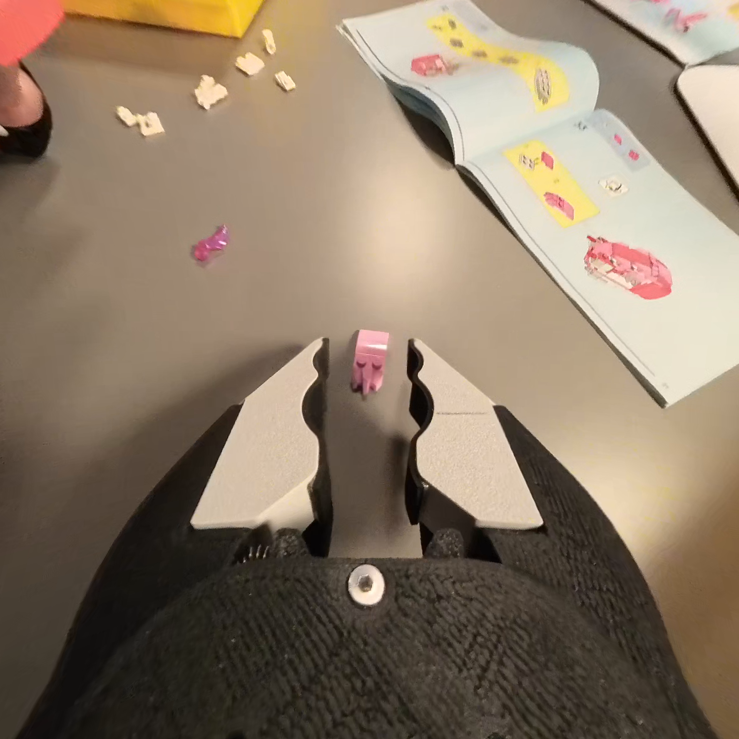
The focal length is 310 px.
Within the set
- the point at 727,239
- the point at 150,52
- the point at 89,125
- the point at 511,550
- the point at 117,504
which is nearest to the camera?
the point at 511,550

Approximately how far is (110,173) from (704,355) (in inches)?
15.08

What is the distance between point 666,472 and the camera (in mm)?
149

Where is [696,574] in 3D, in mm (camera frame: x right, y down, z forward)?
(142, 89, 135)

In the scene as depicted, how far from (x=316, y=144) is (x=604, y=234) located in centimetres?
20.4

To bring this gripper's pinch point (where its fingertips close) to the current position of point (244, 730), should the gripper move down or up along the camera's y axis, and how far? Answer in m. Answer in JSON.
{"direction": "down", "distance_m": 0.057}

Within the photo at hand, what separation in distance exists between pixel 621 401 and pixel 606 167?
0.168 metres

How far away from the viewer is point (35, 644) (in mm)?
124

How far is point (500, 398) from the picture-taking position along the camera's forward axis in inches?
6.35

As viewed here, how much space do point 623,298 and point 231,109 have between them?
0.302 metres

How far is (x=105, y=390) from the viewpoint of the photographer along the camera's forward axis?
0.526 feet

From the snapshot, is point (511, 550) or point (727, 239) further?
point (727, 239)

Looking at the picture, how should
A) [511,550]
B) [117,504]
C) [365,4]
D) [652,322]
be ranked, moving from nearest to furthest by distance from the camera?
[511,550]
[117,504]
[652,322]
[365,4]

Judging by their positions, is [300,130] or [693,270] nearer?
[693,270]

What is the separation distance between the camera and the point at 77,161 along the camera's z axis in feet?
0.706

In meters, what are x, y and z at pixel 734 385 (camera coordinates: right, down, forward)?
(0.194, 0.008, 0.164)

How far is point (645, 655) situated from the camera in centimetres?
4.6

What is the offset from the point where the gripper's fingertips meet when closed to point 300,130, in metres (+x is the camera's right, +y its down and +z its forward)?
(-0.051, -0.163, 0.075)

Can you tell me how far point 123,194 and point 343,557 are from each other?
26.0 centimetres

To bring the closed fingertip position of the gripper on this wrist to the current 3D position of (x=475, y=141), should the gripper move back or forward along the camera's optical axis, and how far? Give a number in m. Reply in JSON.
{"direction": "forward", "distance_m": 0.062}

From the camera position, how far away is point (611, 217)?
20.2 cm

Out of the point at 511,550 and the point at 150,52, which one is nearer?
the point at 511,550

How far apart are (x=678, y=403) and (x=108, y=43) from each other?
1.610ft

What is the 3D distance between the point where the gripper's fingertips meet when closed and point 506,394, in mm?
77

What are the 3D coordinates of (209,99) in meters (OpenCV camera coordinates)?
(-0.120, -0.203, 0.233)

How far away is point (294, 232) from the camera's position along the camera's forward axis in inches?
7.74

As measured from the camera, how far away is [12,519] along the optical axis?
0.140 meters
